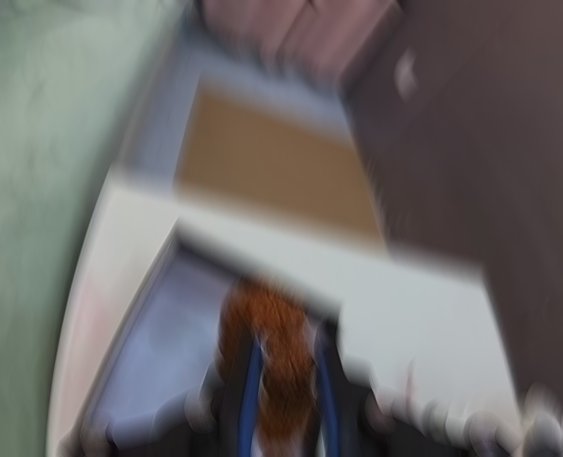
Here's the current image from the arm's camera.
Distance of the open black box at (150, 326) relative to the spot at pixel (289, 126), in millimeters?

I get 1156 millimetres.

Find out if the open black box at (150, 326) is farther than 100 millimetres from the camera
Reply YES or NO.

YES

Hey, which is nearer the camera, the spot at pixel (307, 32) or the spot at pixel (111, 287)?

The spot at pixel (111, 287).

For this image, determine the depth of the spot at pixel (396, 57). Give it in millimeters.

Looks like 1252 millimetres.

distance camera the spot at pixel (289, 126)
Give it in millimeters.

1253 millimetres or so.

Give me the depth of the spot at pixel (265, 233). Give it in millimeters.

It's roughly 280 millimetres from the lens.

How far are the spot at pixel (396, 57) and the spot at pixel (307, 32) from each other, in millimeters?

About 396 millimetres, straight-line.

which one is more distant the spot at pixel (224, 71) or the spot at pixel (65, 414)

The farther one is the spot at pixel (224, 71).

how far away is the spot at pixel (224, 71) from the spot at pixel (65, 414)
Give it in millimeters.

I get 1390 millimetres.

